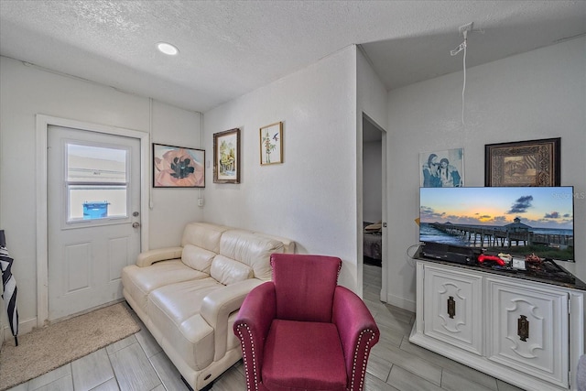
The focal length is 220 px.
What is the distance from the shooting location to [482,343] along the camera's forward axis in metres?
1.71

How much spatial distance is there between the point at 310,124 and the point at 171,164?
2.18m

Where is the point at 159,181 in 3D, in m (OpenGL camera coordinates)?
(-1.84, 0.19, -3.02)

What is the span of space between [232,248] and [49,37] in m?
2.31

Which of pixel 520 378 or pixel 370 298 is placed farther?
pixel 370 298

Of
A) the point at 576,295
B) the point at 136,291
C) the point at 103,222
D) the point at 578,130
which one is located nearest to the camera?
the point at 576,295

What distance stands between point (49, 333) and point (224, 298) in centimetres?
197

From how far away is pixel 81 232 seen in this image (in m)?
2.46

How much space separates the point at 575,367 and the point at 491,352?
0.41m

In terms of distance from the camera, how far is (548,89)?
1.81 meters

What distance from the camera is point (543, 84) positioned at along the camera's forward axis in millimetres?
1828

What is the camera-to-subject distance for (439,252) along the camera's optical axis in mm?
1950

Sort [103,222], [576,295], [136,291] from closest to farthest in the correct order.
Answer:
[576,295]
[136,291]
[103,222]

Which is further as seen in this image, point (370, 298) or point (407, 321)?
point (370, 298)

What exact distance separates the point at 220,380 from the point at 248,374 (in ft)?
1.94

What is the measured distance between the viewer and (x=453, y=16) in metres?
1.51

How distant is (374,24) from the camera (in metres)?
1.59

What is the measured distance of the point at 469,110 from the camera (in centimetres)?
215

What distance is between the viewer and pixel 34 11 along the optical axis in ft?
4.85

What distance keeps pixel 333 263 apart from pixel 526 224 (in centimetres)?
152

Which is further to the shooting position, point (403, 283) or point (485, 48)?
point (403, 283)

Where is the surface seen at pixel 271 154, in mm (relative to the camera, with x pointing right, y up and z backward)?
(-240, 460, -2438)

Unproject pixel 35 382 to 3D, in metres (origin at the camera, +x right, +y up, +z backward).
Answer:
(-1.85, -1.34, -1.56)
